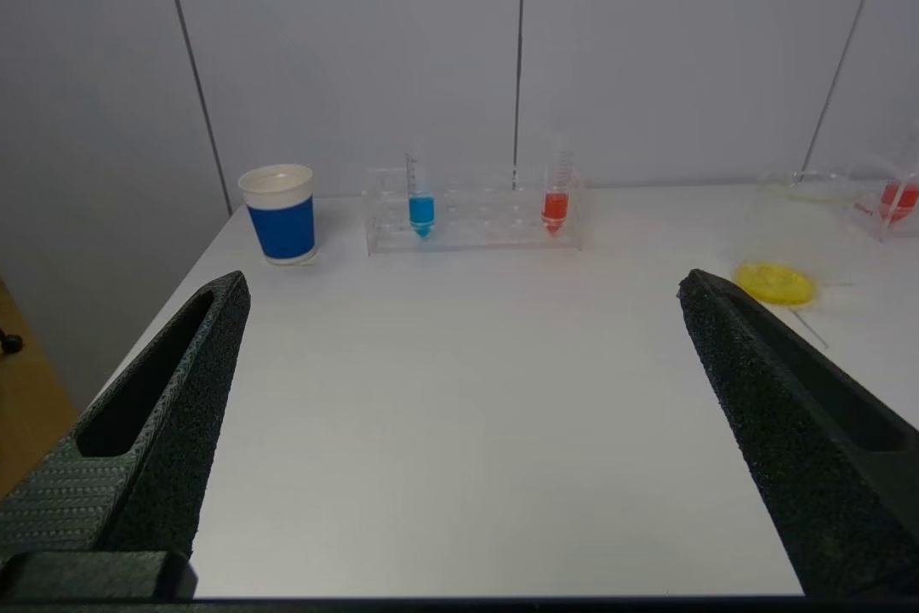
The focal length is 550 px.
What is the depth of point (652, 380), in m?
0.430
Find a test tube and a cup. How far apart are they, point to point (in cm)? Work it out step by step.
Test tube: pixel (420, 198), depth ≈ 60.8 cm
Cup: pixel (277, 186), depth ≈ 60.4 cm
Gap across the image ≈ 15.8 cm
Depth gap = 60.8 − 60.4 = 0.4 cm
Straight-line distance = √(gap across the image² + depth gap²) = √(15.8² + 0.4²) = 15.8 cm
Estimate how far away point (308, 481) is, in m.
0.365
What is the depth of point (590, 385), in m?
0.430
